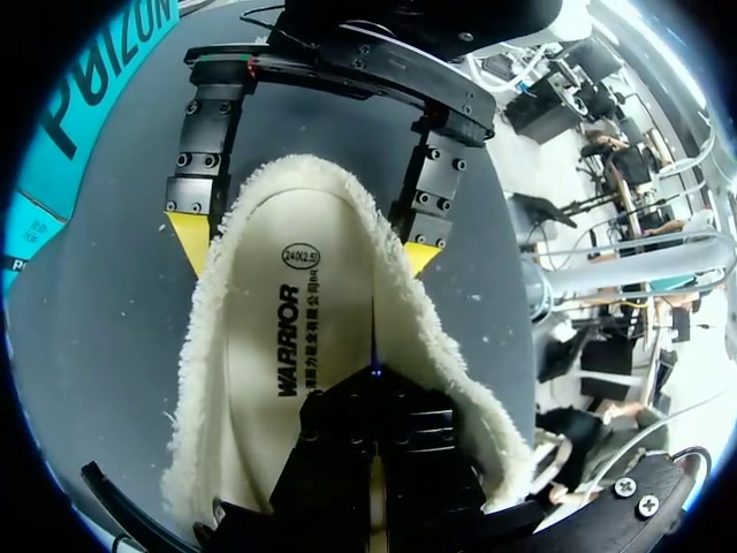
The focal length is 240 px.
Given the point at (517, 137) and the point at (318, 316), return the one closer to the camera.
point at (318, 316)
I need the actual distance from the point at (424, 270) to the printed insole @ (271, 347), not the on-screen one. (Unit: cm)
10.5
Can you tell how far the printed insole @ (271, 347) is from the camera, in cm?
10.0
From the camera's point of view, which is nearer: the point at (424, 270) or the point at (191, 298)?
point at (191, 298)
